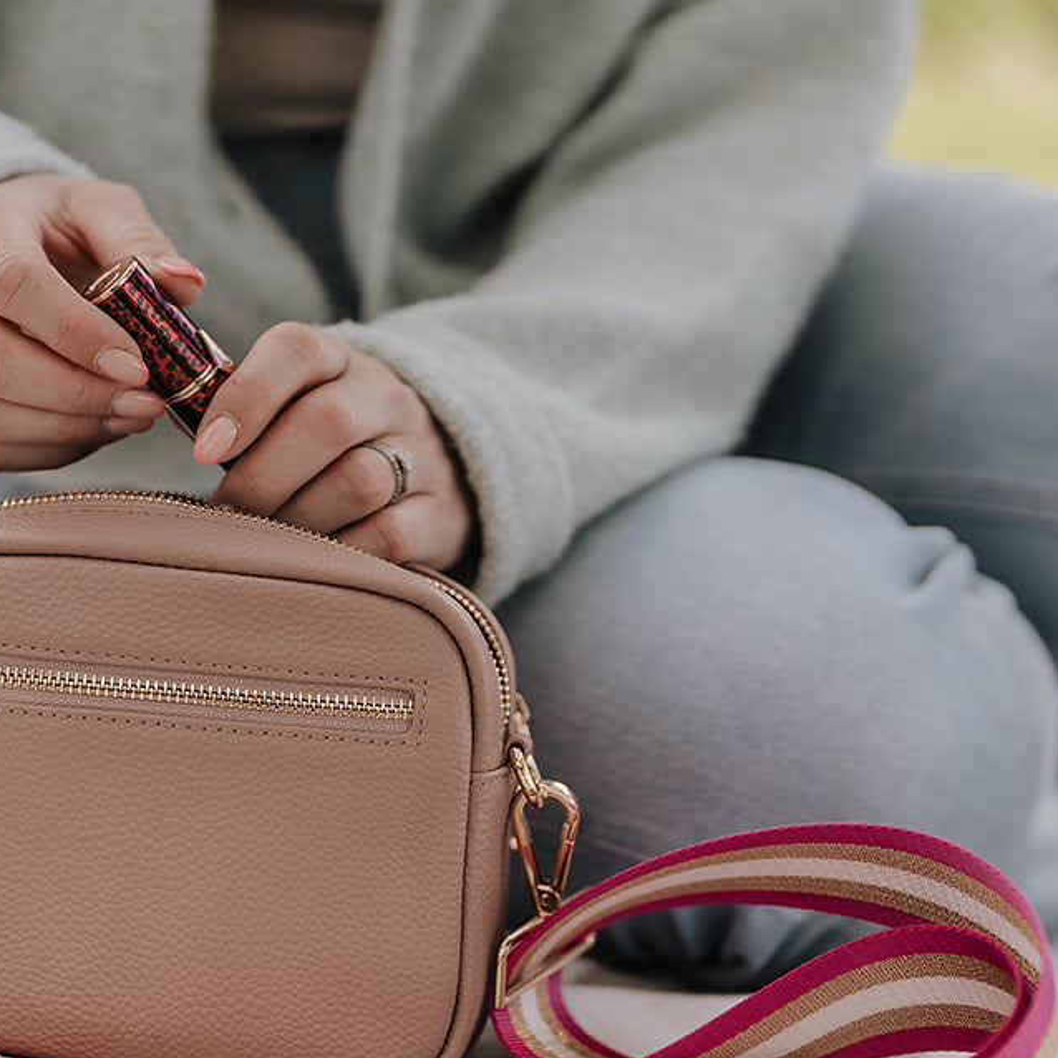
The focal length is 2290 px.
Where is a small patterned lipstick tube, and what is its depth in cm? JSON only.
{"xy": [163, 340], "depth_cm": 66.8}
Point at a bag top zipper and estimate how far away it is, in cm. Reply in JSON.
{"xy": [191, 503], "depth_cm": 68.2}
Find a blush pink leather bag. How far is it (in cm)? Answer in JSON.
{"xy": [296, 863], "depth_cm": 65.0}
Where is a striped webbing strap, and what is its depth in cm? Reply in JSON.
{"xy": [775, 1027], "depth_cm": 68.7}
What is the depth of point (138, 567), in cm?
65.3
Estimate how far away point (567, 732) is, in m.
0.77
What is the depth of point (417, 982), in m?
0.66
